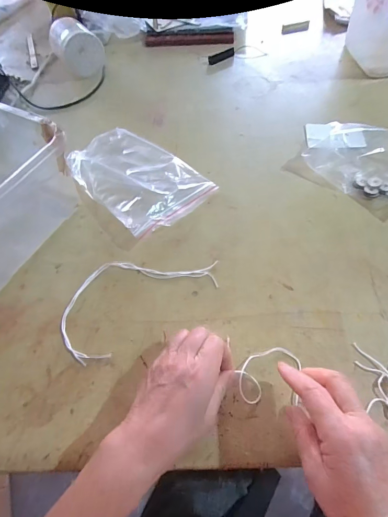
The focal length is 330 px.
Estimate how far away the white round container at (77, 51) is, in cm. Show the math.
Opposite edges: (56, 19), (98, 73)
True size ≈ 14.4 cm
Size in pixels = √((98 - 56)² + (73 - 19)²) = 68 px
Distance = focal length · true size / size in pixels = 330 · 14.4 / 68 = 69.9 cm
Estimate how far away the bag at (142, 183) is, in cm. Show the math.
Opposite edges: (93, 139), (182, 218)
True size ≈ 18.0 cm
Size in pixels = √((182 - 93)² + (218 - 139)²) = 119 px
Distance = focal length · true size / size in pixels = 330 · 18.0 / 119 = 49.9 cm
